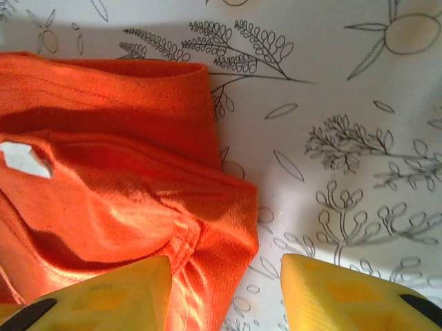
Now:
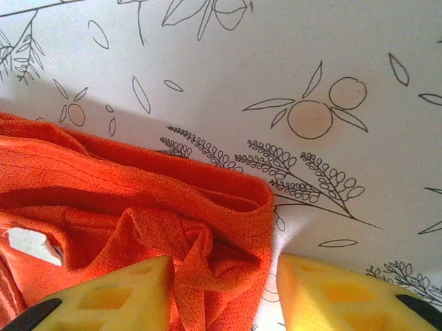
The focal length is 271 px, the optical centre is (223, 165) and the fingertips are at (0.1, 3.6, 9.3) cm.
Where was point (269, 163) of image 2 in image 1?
[210, 42]
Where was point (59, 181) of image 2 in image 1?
[39, 100]
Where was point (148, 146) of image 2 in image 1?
[111, 56]
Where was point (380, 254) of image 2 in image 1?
[318, 112]
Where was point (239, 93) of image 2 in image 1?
out of view
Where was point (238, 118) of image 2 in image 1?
[177, 3]
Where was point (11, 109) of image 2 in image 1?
out of view
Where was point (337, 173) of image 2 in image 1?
[268, 34]
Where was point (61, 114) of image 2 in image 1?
[37, 45]
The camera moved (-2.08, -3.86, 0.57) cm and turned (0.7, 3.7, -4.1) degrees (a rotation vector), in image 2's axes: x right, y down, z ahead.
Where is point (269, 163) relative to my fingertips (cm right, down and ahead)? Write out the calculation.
Same point in image 1: (210, 42)
Lens distortion: small
Without the rotation = (210, 42) rotated by (-0.7, -3.7, 4.1) degrees = (201, 44)
Shift in y = 44 - 163 = -119 px
Pixels from centre = 44 - 165 = -121 px
Depth = (focal length * move down - pixels from centre * move ahead) / shift = (271 * (-3.86) - (-121) * 0.57) / (-119) = (-1046.06 - (-68.97)) / (-119) = -977.09 / (-119) = 8.2 cm
Right of the camera = (x - centre x) * depth / focal length = (269 - 223) * 8.2 / 271 = 1.4 cm
Down from the camera = (y - centre y) * depth / focal length = (163 - 165) * 8.2 / 271 = -0.1 cm
From the fingertips = (right, down, depth) - fingertips = (1.4, -0.1, 8.2) - (0.1, 3.6, 9.3) = (1.3, -3.7, -1.1) cm
If I closed now, would that point be between the fingertips? no
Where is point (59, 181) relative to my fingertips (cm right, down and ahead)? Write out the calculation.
Same point in image 1: (39, 100)
Lens distortion: small
Without the rotation = (39, 100) rotated by (-0.7, -3.7, 4.1) degrees = (18, 86)
Shift in y = 86 - 181 = -95 px
Pixels from centre = 86 - 165 = -79 px
Depth = (focal length * move down - pixels from centre * move ahead) / shift = (271 * (-3.86) - (-79) * 0.57) / (-95) = (-1046.06 - (-45.03)) / (-95) = -1001.03 / (-95) = 10.5 cm
Right of the camera = (x - centre x) * depth / focal length = (59 - 223) * 10.5 / 271 = -6.4 cm
Down from the camera = (y - centre y) * depth / focal length = (181 - 165) * 10.5 / 271 = 0.6 cm
From the fingertips = (right, down, depth) - fingertips = (-6.4, 0.6, 10.5) - (0.1, 3.6, 9.3) = (-6.5, -3.0, 1.2) cm
If I closed now, would that point be between the fingertips? no
